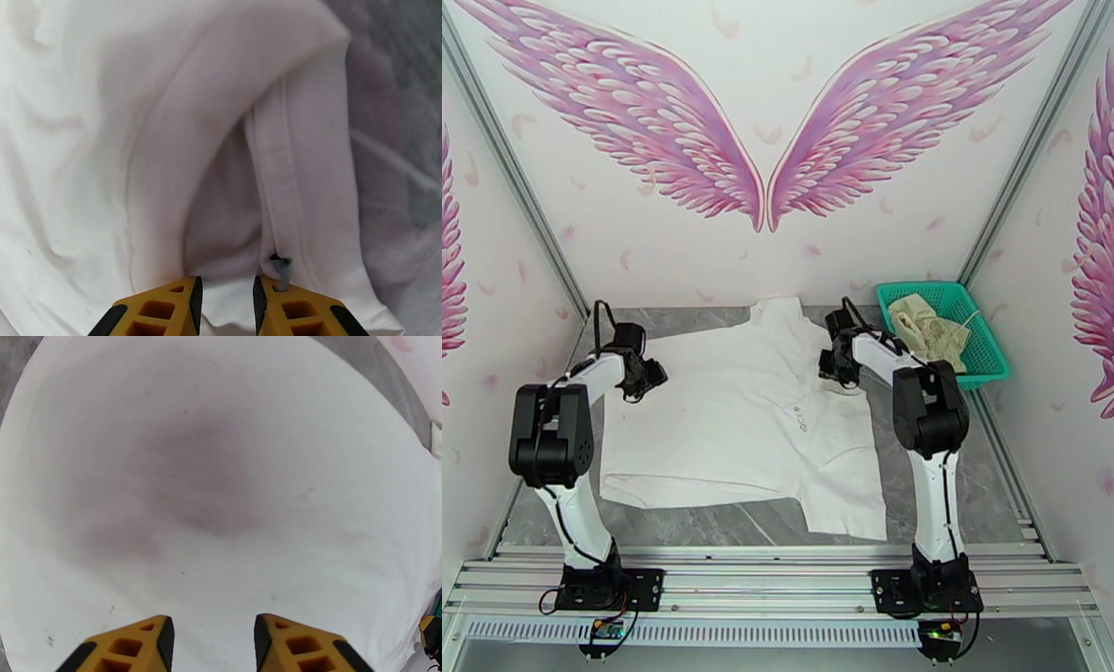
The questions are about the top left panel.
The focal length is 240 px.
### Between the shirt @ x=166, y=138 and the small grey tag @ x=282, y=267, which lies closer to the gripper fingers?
The small grey tag.

